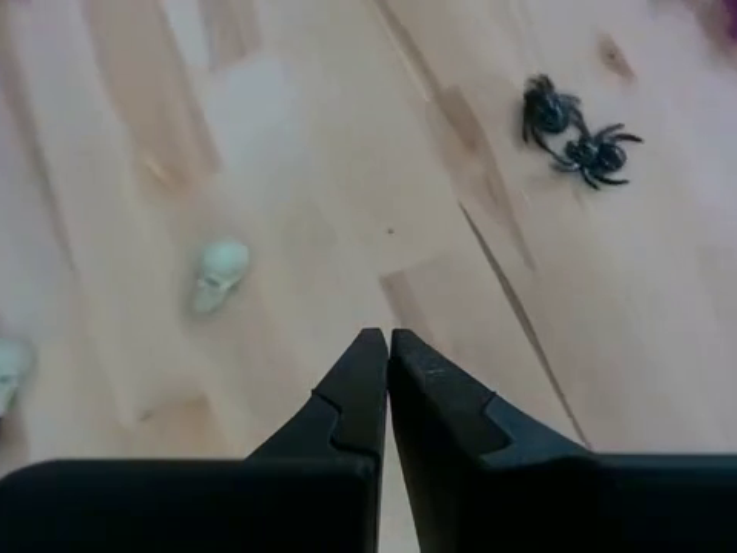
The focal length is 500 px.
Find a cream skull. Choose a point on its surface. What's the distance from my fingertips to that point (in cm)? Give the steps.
Where the fingertips would meet: at (397, 359), depth: about 10.9 cm
Cream skull: at (221, 275), depth: about 20.8 cm
Ahead = object depth - fingertip depth = 20.8 - 10.9 = 9.9 cm
Right of the fingertips: about -6.3 cm
Down from the fingertips: about -1.8 cm
Total distance = sqrt(ahead^2 + right^2 + down^2) = sqrt(9.9^2 + (-6.3)^2 + (-1.8)^2) = 11.9 cm
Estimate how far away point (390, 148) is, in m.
0.217
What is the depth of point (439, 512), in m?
0.072
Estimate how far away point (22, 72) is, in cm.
26.9
